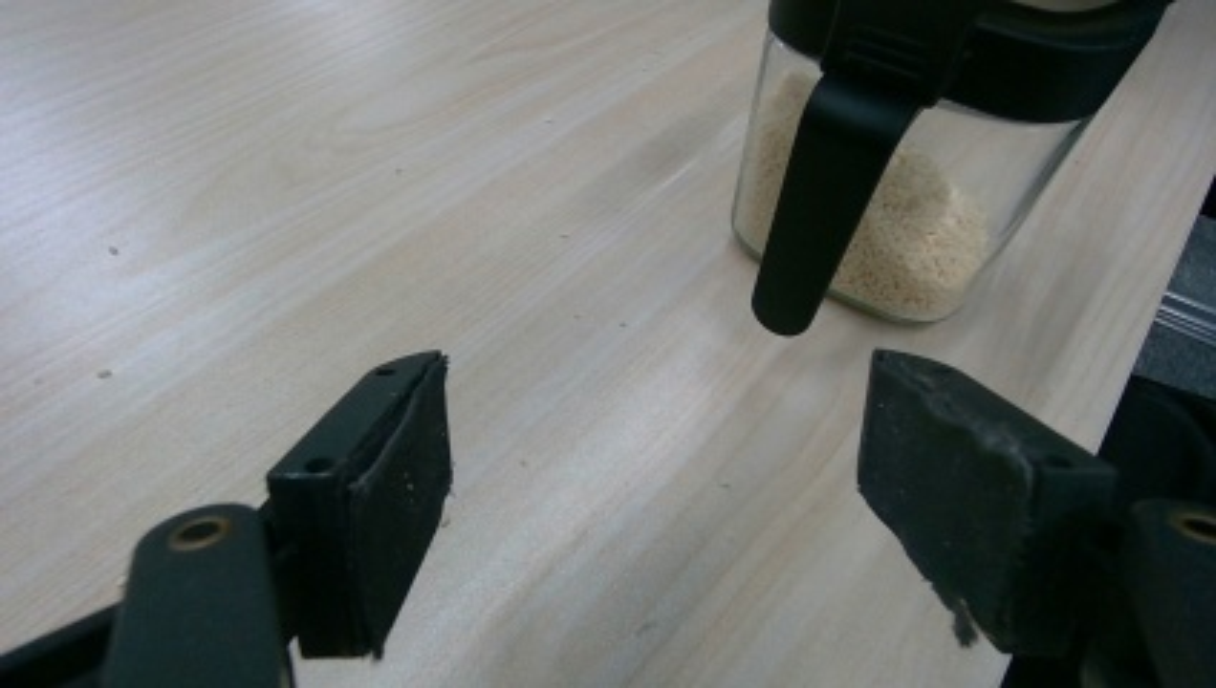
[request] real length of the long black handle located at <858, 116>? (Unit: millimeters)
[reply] Around 56 mm
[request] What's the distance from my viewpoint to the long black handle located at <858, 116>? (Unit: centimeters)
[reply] Around 11.6 cm
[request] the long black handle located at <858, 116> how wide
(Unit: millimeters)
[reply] Around 17 mm
